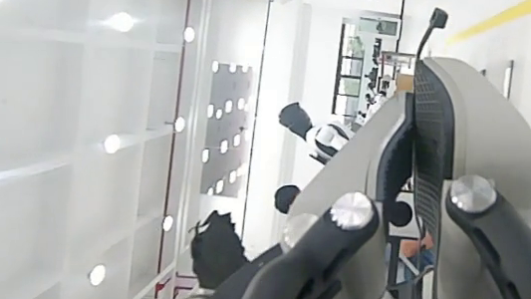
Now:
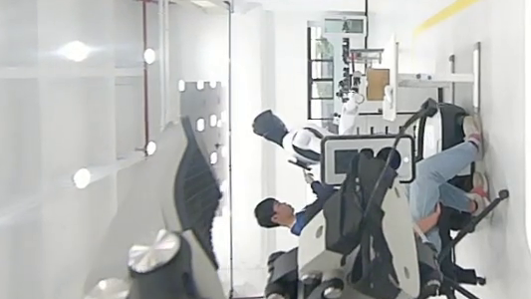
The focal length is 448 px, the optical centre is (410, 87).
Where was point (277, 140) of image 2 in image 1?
[301, 132]
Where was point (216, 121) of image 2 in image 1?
[243, 104]
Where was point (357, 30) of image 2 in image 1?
[390, 32]
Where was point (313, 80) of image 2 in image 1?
[341, 76]
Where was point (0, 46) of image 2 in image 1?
[55, 10]
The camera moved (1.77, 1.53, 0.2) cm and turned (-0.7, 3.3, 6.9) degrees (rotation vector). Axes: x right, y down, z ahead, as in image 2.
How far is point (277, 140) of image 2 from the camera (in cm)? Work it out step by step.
In image 1: (301, 132)
Lens distortion: small
Corrected for the turn = (301, 132) rotated by (0.7, -3.3, -6.9) degrees = (279, 142)
Parallax in x = 279 - 277 = 2 px, too small to triangulate
Estimated depth ≈ 305.5 cm
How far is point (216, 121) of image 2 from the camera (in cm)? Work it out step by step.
In image 1: (243, 104)
Lens distortion: small
Corrected for the turn = (243, 104) rotated by (0.7, -3.3, -6.9) degrees = (216, 121)
Parallax in x = 216 - 216 = 0 px, too small to triangulate
Estimated depth ≈ 704.4 cm
